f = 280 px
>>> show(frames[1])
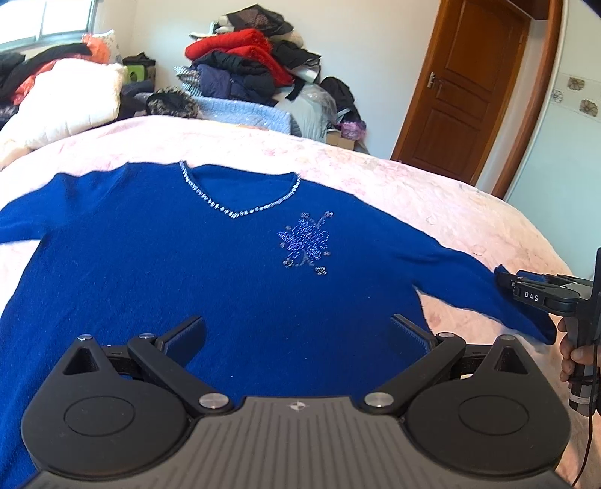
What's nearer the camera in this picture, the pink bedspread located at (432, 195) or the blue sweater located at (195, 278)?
the blue sweater
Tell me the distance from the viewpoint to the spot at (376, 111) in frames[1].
207.8 centimetres
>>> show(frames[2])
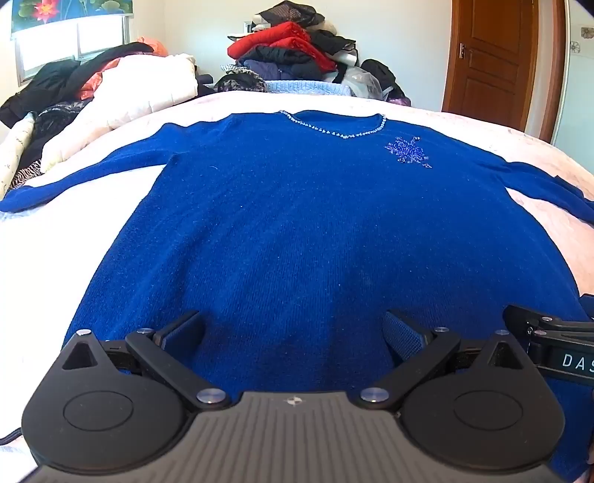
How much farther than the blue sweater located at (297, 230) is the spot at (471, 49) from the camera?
131.9 centimetres
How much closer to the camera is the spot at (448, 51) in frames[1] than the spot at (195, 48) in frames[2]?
45.1 centimetres
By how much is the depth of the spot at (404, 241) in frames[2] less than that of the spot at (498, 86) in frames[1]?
148.7 centimetres
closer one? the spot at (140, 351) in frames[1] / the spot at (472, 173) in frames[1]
the spot at (140, 351) in frames[1]
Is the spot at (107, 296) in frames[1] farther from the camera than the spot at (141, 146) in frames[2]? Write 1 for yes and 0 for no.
0
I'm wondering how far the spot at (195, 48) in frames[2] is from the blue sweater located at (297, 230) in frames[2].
284.3 centimetres
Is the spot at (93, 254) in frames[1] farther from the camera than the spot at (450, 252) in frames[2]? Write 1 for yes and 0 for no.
1
